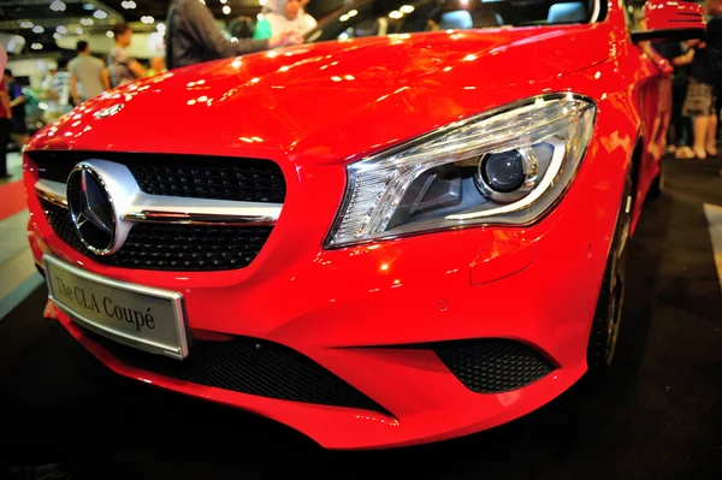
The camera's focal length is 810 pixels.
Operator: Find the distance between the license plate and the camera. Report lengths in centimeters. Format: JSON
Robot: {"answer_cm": 191}
